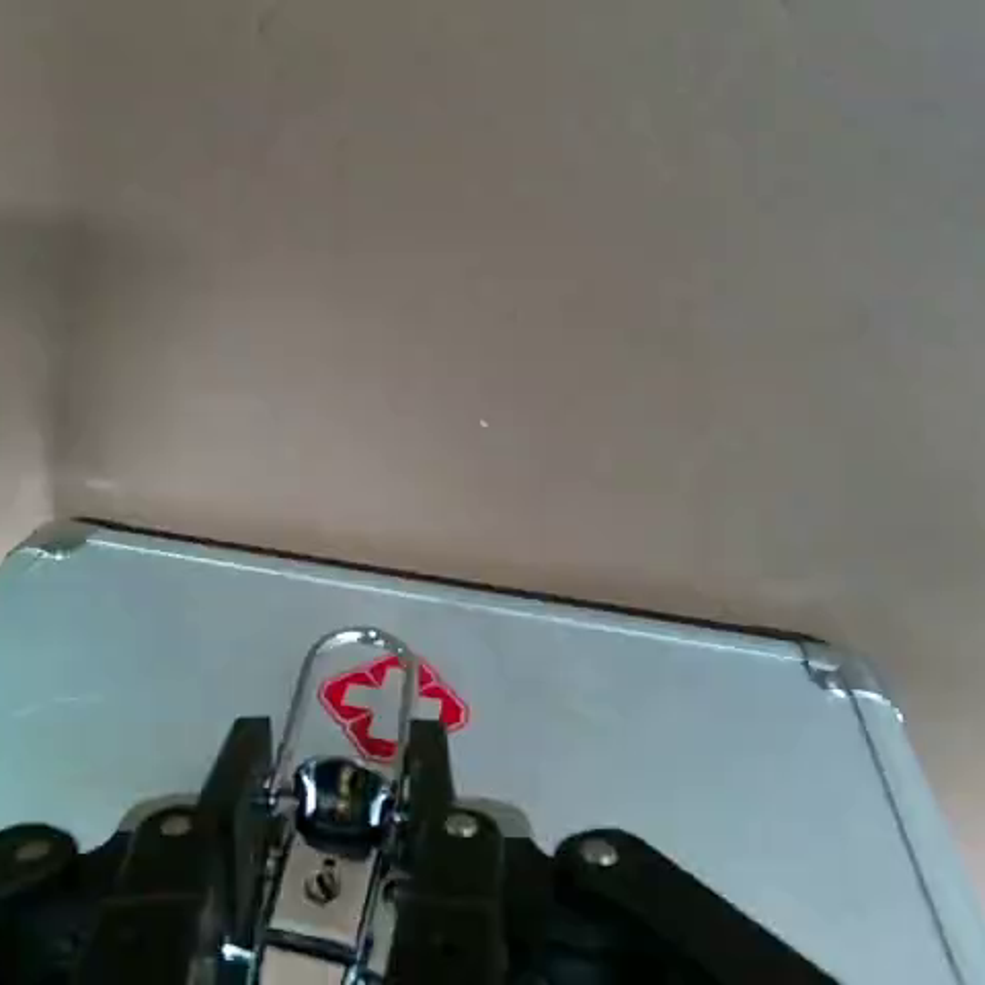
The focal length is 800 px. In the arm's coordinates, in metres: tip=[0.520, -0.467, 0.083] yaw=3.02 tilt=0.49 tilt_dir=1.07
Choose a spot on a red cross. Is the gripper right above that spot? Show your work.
Red cross: pixel (390, 704)
Going straight down, the gripper lands at: (343, 762)
Error right in the picture ≈ 0.004 m
Error up in the picture ≈ -0.013 m (as if seen from straight overhead; perspective puts the point's pixel above the landing spot)
Picture right, in the arm's axes = (cos(yaw), sin(yaw)) = (cos(3.02), sin(3.02)) = (-0.993, 0.121)
Picture up, in the arm's axes = (-sin(yaw), cos(yaw)) = (-0.121, -0.993)
Move = error right · picture right + error up · picture up = 0.004 · (-0.993, 0.121) + (-0.013) · (-0.121, -0.993) = (-0.002, 0.013) m
Goal = tip + move = (0.520, -0.467) + (-0.002, 0.013) = (0.518, -0.454) m
Distance to move = √((-0.002)² + 0.013²) = 0.013 m
Lined up (within 0.02 m)? 0.013 < 0.02, so yes
